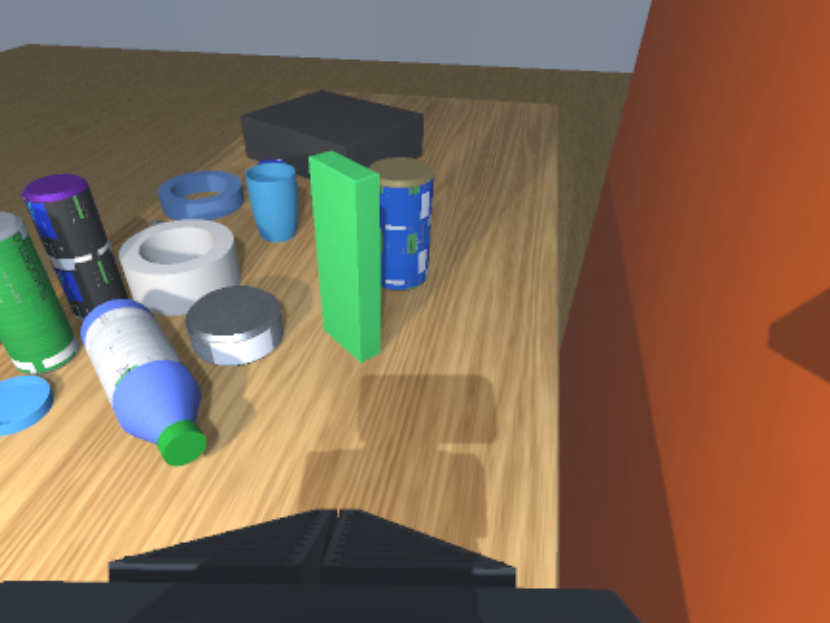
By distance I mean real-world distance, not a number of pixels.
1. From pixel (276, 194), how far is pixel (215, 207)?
12.7 centimeters
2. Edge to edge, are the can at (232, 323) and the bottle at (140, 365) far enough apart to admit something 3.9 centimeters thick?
no
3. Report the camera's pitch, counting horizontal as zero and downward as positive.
36°
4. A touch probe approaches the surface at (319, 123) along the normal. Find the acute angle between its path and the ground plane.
90°
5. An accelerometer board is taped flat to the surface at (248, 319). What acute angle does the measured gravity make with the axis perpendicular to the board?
1°
